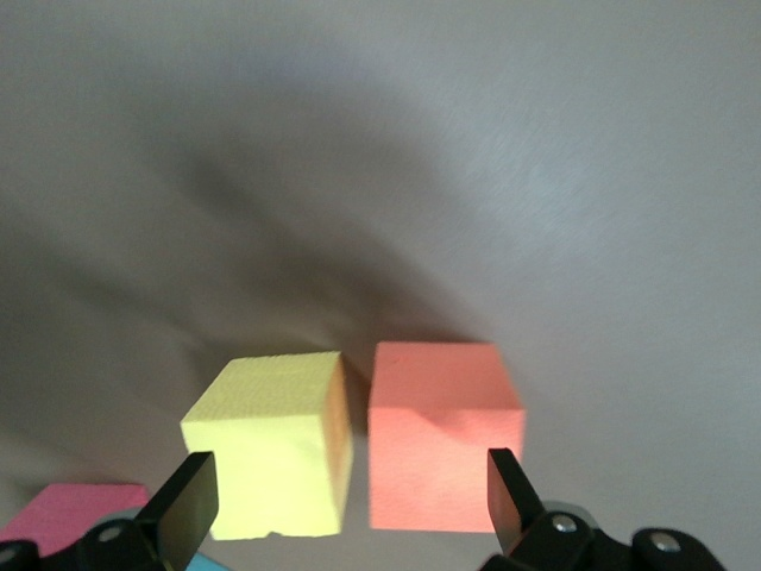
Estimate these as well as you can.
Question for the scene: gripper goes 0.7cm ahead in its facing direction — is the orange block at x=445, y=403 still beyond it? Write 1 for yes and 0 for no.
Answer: 1
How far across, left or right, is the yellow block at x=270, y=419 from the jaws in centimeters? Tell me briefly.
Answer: 3cm to the left or so.
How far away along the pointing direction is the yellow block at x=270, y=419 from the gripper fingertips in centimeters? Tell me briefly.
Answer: I'd say 2cm.
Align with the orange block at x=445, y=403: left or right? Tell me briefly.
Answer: right
